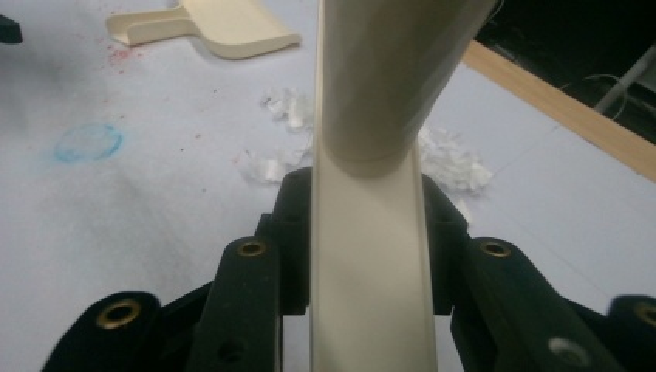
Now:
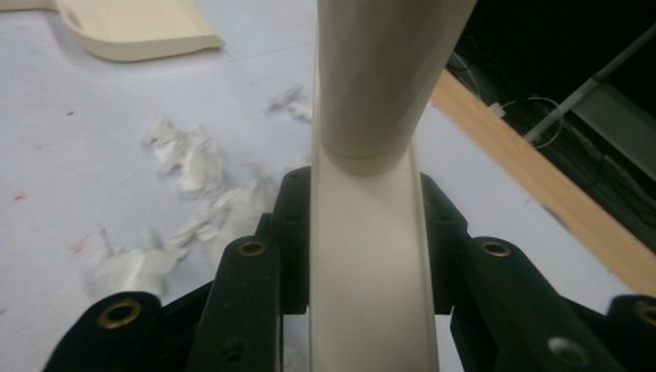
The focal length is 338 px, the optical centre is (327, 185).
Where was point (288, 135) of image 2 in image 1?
hidden
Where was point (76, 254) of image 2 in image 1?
[235, 163]
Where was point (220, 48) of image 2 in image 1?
[298, 44]
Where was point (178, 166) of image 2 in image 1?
[286, 114]
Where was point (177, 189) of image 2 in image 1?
[286, 127]
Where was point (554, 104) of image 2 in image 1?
[615, 79]
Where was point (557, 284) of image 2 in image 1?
[586, 180]
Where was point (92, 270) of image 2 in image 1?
[245, 171]
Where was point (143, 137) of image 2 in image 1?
[259, 100]
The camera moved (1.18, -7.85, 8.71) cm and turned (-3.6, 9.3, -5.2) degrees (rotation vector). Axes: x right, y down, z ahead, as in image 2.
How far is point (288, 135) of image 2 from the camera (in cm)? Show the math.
Match in image 1: hidden, so can't triangulate
Depth by eye ≈ 25.4 cm
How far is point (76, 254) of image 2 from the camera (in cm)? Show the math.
Match in image 1: (235, 163)
Lens distortion: small
With the camera's turn undone = (235, 163) rotated by (3.6, -9.3, 5.2) degrees = (176, 128)
Disparity in y = 128 − 254 = -126 px
Pixels from centre = 128 − 185 = -57 px
Depth = (focal length × move down − pixels from centre × move ahead) ÷ disparity = (338 × (-7.85) − (-57) × 8.71) ÷ (-126) = (-2653.3 − (-496.47)) ÷ (-126) = -2156.83 ÷ (-126) = 17.1 cm
